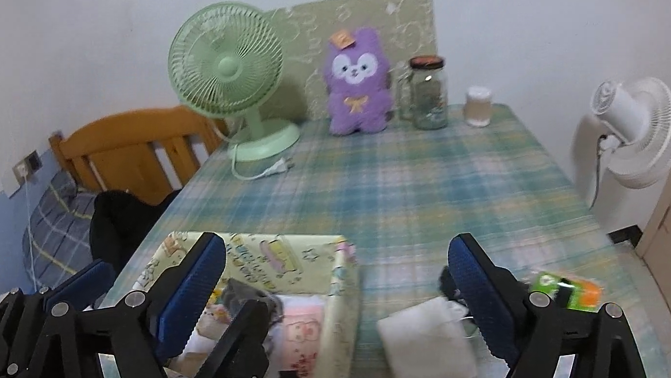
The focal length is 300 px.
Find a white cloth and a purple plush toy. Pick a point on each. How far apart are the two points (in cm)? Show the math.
White cloth: at (429, 351), depth: about 20.7 cm
Purple plush toy: at (356, 70), depth: about 58.6 cm
Difference across the image: about 33.9 cm
Depth difference = 58.6 - 20.7 = 37.9 cm
Total distance = sqrt(difference across the image^2 + depth difference^2) = sqrt(33.9^2 + 37.9^2) = 50.8 cm
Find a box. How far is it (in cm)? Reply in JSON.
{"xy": [278, 264], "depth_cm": 26.8}
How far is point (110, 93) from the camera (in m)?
0.756
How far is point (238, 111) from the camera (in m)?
0.542
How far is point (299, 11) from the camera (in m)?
0.612
